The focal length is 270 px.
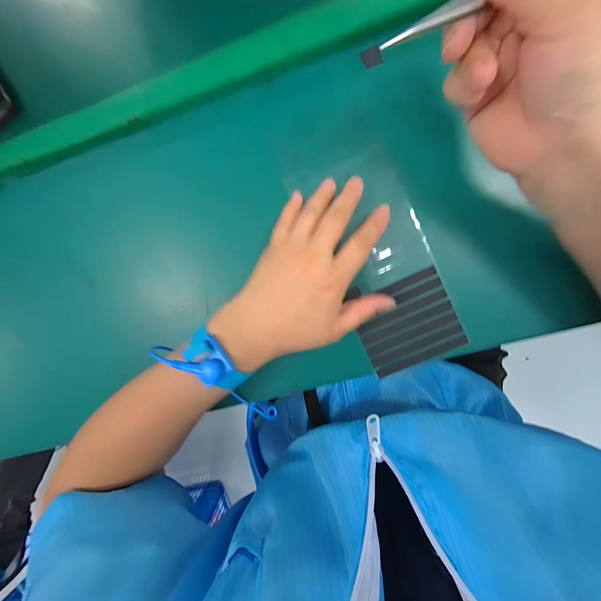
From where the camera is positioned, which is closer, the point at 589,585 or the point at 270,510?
the point at 589,585

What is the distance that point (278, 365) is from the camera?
287 millimetres

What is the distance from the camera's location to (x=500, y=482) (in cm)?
17.9

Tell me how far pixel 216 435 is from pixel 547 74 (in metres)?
1.25

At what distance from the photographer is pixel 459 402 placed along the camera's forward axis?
0.31 m

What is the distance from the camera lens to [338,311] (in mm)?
216

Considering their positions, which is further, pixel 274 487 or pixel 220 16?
pixel 220 16

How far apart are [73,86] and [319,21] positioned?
1.26 meters

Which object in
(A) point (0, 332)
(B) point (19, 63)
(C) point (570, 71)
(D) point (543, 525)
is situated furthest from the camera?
(B) point (19, 63)

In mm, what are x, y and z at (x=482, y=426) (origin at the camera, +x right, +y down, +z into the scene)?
(145, 101, 214)

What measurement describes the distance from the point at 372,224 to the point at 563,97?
0.390 feet

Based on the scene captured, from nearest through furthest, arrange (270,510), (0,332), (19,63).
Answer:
(270,510)
(0,332)
(19,63)

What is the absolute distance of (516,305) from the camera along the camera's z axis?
24.7 centimetres

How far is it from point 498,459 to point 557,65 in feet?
0.78

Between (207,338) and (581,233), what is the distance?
26.8 cm

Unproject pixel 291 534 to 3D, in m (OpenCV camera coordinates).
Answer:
(-0.006, 0.158, 0.182)

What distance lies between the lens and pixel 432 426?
0.718ft

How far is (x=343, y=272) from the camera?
0.688ft

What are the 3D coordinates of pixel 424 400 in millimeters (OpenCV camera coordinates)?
(142, 115, 308)

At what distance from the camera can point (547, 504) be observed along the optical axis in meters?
0.17

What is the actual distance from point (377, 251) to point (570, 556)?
0.23 meters

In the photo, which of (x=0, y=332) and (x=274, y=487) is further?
(x=0, y=332)

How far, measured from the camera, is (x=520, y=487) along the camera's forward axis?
175 millimetres
